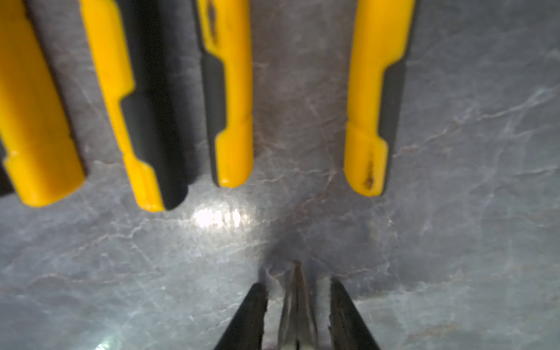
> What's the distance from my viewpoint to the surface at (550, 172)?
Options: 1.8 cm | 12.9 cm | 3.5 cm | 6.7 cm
6.7 cm
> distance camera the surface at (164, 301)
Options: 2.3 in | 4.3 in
4.3 in
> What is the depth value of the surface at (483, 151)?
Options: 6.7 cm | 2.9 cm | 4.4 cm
6.7 cm
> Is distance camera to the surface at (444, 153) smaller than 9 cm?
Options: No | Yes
Yes
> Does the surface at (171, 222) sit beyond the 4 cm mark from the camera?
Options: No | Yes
Yes
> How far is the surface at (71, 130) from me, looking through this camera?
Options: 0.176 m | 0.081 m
0.081 m
